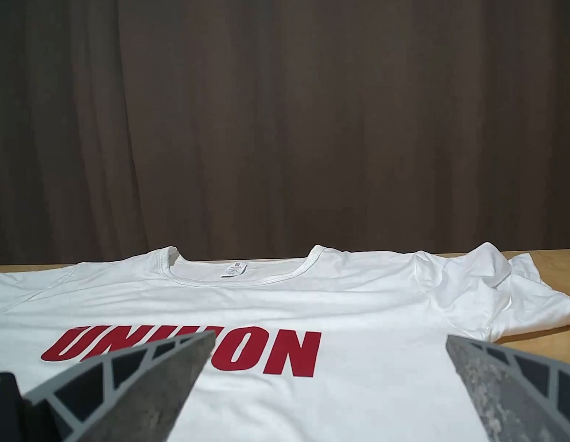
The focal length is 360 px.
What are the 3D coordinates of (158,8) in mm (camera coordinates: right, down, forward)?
(-368, -604, 989)

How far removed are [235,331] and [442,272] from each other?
0.710 feet

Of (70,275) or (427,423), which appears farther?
(70,275)

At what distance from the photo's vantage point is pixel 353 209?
1.06 metres

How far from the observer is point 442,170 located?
97.6cm

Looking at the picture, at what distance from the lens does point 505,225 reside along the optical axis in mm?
976

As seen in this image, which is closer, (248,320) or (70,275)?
(248,320)

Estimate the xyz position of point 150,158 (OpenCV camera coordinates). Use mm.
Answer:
(-408, -189, 1099)

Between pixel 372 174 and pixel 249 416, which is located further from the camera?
pixel 372 174

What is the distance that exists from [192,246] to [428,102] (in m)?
0.83

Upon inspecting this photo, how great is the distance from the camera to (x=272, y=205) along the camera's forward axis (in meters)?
1.09

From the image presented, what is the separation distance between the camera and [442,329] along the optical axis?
0.27 m

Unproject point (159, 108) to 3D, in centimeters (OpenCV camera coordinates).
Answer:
(-37.0, -32.9, 105.9)

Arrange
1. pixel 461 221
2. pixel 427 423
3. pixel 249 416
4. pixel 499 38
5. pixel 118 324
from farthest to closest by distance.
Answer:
pixel 461 221 > pixel 499 38 > pixel 118 324 > pixel 249 416 > pixel 427 423

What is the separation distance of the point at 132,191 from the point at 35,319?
829 mm

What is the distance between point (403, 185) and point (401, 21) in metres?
0.45

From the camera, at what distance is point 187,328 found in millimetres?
316

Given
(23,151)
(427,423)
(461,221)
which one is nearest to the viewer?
(427,423)

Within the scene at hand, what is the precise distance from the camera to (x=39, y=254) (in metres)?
1.23

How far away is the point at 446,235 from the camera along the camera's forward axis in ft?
3.37

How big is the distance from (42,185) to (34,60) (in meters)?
0.40

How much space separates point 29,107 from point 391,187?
1165mm

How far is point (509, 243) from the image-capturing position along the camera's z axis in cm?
98.9
